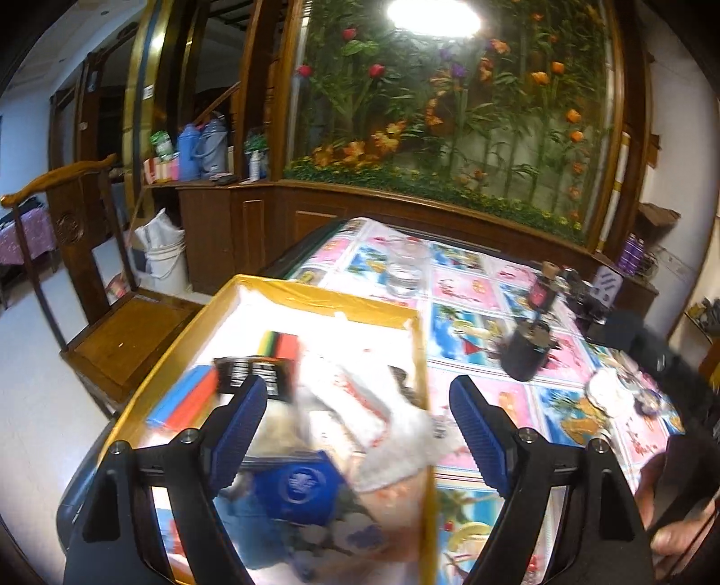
Now determine: the spot at x=306, y=338 or the spot at x=501, y=128, which is farther from the camera?
The spot at x=501, y=128
Quick one: the spot at x=168, y=271 or the spot at x=330, y=70, which is farther out from the camera?
The spot at x=168, y=271
Determine the distance from the spot at x=448, y=158 to the spot at x=330, y=70.
0.779 m
the depth at the spot at x=560, y=349?
0.362 m
Work out how far the spot at x=286, y=452 is from the camera's viewpoint.
0.138 m
the depth at the spot at x=448, y=158?
1.209 m
What's the length of the vector from the spot at x=501, y=128 to the spot at x=286, y=452?
1.537 m
